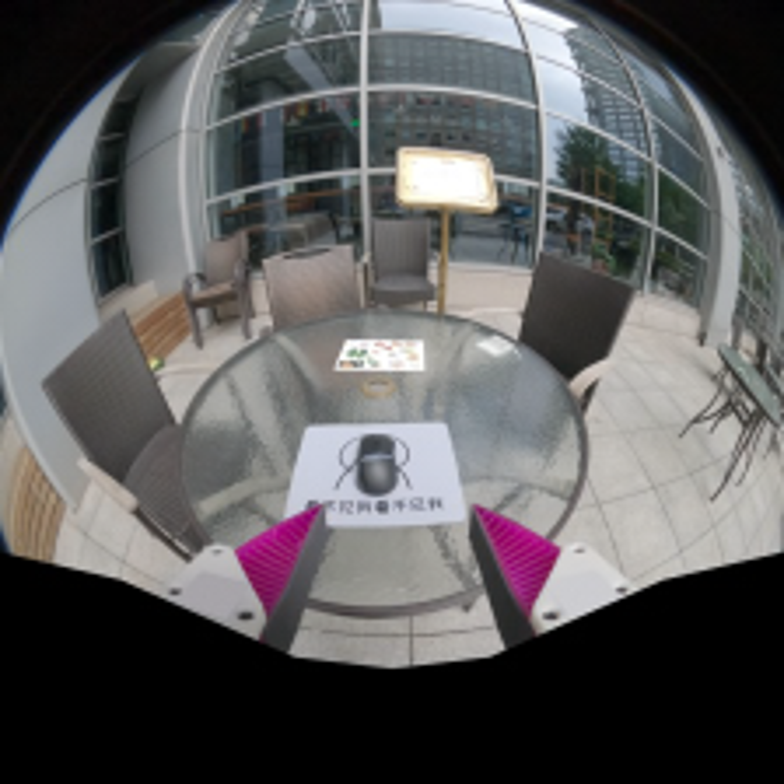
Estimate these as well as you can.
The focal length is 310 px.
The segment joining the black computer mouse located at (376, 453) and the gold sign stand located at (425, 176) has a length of 1187 millimeters.
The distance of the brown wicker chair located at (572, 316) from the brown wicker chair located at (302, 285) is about 1343 millimeters.
